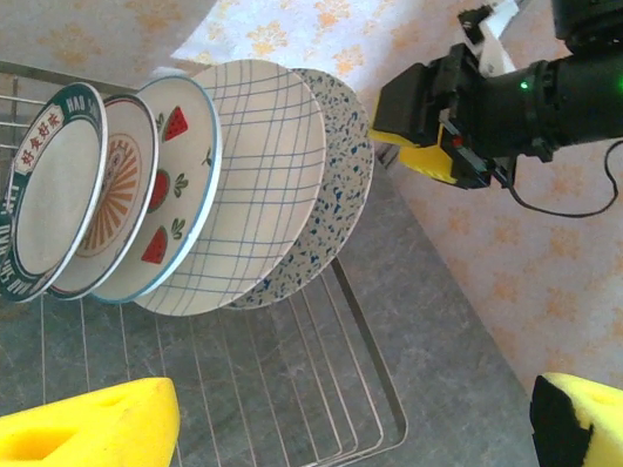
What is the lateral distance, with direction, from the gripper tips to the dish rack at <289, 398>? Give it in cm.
left: 6.5
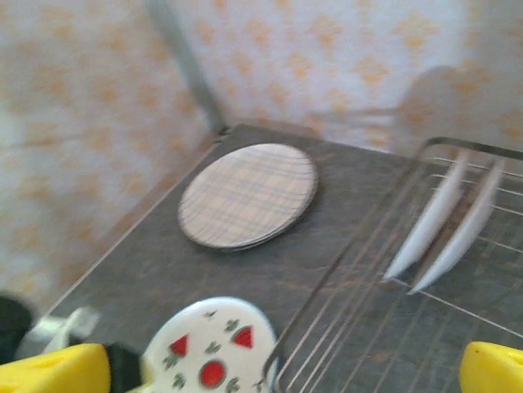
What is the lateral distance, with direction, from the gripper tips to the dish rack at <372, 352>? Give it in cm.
right: 11.0
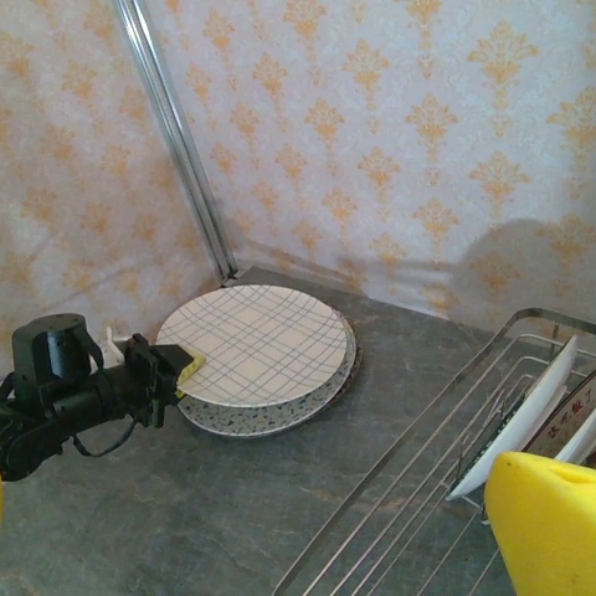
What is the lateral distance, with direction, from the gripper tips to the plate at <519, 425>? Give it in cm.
right: 20.2
